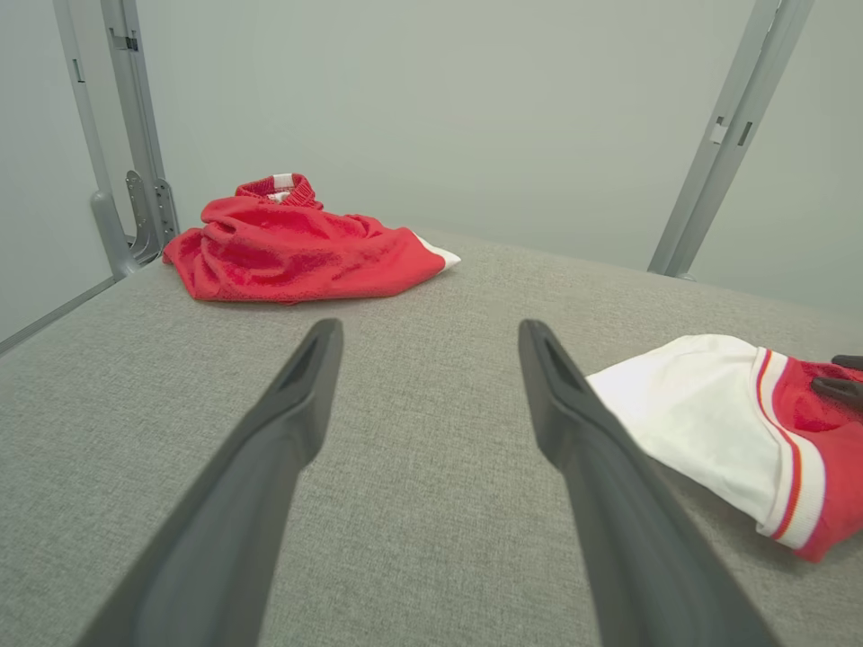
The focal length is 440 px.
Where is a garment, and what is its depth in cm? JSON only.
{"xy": [275, 250], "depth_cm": 31.1}
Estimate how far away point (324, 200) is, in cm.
72.7
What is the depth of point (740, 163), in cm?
55.8
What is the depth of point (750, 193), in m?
0.57
